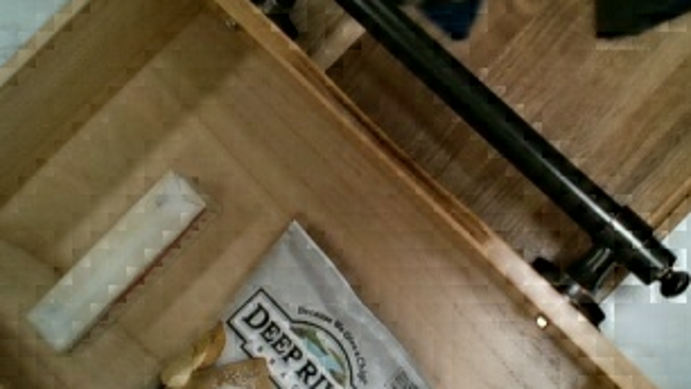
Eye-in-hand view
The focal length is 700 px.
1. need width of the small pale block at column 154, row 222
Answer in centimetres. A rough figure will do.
About 3 centimetres.
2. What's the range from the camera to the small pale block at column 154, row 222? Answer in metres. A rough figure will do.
About 0.39 metres.
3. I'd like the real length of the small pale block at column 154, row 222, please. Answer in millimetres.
About 115 millimetres.
